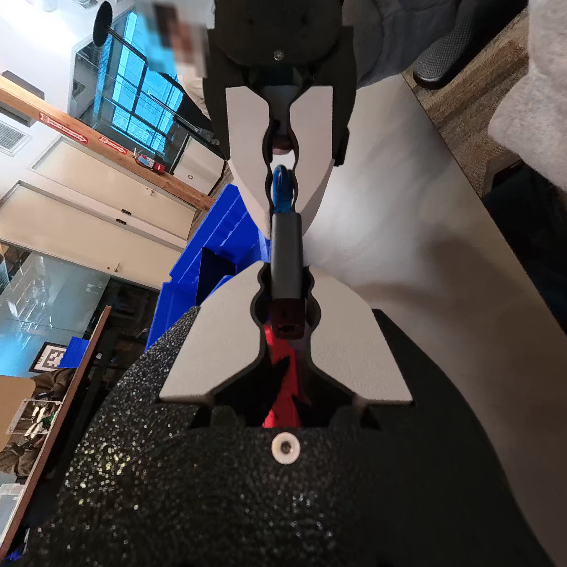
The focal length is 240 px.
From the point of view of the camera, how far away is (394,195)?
24.3 cm

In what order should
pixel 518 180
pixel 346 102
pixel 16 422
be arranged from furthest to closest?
pixel 16 422, pixel 518 180, pixel 346 102

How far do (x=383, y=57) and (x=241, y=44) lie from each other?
15.3 centimetres

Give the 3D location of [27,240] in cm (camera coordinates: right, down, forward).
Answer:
(-345.0, -58.0, 321.1)

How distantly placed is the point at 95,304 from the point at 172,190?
6.564ft

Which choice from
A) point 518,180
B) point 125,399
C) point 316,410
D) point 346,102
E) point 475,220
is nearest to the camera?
point 125,399

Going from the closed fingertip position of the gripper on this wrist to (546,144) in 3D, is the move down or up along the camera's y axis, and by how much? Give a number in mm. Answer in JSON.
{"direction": "up", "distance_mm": 55}

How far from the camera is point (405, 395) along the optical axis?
64mm

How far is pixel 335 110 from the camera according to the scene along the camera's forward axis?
0.474 feet

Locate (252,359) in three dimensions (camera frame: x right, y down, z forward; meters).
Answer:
(-0.009, 0.023, 0.073)

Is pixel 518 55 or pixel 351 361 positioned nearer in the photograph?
pixel 351 361

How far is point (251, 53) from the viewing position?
138 mm

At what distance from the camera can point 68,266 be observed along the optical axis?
3.41m

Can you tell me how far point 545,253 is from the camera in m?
0.23

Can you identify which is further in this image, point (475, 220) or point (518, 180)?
point (518, 180)

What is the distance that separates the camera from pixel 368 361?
0.07m

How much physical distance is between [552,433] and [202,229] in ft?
1.50

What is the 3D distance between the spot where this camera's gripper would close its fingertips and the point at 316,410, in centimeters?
15.2

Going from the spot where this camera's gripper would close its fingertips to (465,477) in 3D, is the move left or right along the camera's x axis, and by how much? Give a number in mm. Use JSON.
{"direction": "right", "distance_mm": 37}

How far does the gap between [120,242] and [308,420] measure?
15.640 feet

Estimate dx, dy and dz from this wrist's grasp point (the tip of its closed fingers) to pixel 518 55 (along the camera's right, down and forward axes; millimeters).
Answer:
(917, -878, 784)

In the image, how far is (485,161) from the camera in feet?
2.92

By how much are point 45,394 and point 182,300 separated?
187.3 cm

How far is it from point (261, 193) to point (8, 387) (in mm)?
1782

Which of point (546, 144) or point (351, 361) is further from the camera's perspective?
point (546, 144)

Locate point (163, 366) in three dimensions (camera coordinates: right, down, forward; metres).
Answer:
(-0.035, 0.025, 0.070)

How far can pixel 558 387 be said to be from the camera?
4.72 inches
